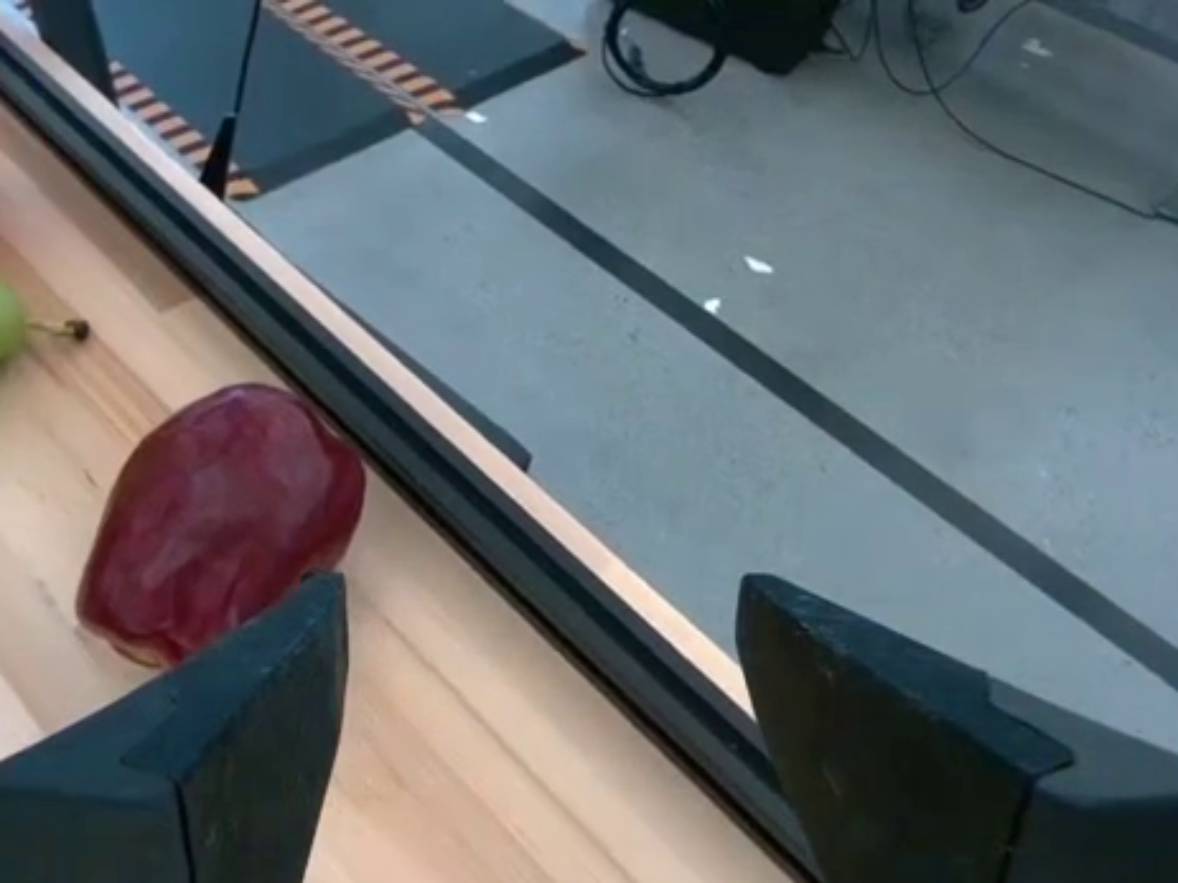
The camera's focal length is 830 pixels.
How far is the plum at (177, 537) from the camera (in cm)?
21.9
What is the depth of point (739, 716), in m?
0.240
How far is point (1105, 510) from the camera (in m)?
1.401
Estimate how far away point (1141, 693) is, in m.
1.213
